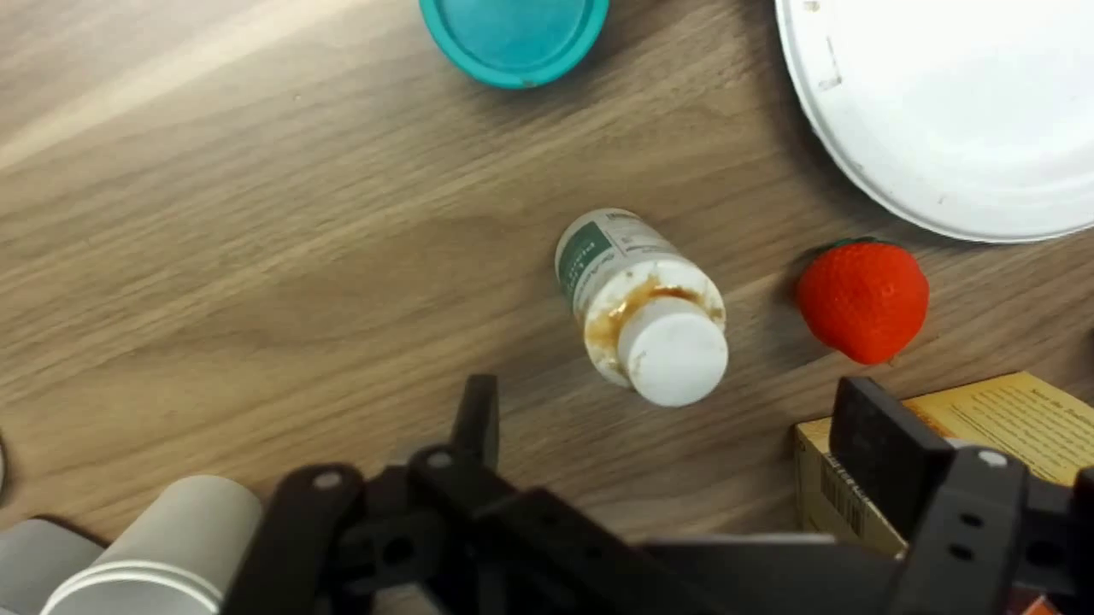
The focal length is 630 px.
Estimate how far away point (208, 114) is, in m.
0.216
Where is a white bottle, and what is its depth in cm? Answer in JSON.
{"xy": [644, 297], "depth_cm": 17.2}
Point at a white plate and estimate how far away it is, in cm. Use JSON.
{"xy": [944, 84], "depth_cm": 23.7}
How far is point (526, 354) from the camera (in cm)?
26.0
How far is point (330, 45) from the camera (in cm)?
21.2
